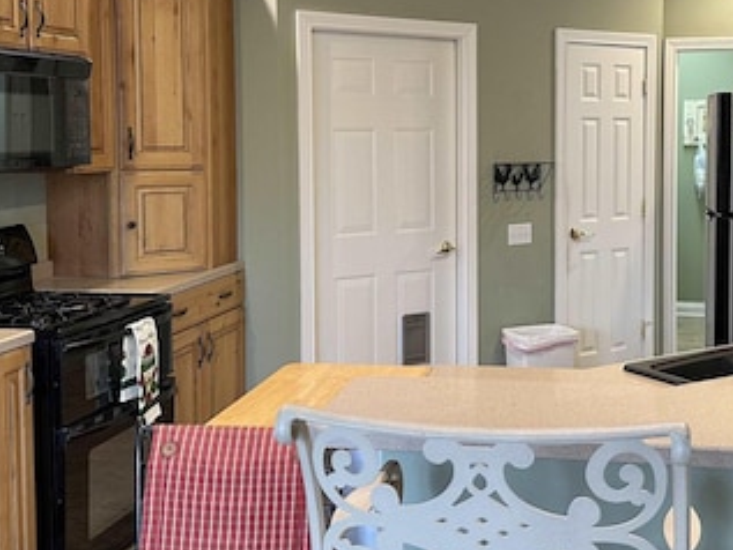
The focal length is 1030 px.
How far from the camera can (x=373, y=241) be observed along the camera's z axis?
5015 millimetres

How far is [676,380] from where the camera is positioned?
6.90 ft

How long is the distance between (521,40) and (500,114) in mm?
415

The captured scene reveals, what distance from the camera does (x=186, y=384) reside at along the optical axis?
13.7ft

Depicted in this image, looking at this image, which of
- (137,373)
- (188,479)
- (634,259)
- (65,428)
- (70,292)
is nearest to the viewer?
(188,479)

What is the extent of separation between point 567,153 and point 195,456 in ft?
13.1

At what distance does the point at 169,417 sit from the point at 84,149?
41.2 inches

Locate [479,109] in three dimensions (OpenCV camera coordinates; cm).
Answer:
(58, -85, 522)

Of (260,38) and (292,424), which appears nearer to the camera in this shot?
(292,424)

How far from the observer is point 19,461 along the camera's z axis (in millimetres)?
3194

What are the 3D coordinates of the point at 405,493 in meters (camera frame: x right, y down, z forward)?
(0.08, 0.40, 1.94)

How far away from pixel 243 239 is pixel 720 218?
2.28 m

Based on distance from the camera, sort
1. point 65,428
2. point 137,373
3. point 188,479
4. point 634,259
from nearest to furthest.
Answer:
1. point 188,479
2. point 137,373
3. point 65,428
4. point 634,259

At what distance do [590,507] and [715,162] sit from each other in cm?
391

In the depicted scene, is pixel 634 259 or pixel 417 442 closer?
pixel 417 442

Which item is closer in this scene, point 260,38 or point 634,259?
point 260,38

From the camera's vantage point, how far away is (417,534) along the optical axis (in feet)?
4.37

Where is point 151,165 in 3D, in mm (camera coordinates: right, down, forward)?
(-883, -459, 4320)

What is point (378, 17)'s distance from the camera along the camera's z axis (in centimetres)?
486

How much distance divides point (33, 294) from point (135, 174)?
0.68m

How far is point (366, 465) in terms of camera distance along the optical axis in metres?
1.39

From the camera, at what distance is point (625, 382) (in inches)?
82.0

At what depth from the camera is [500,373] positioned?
242 cm
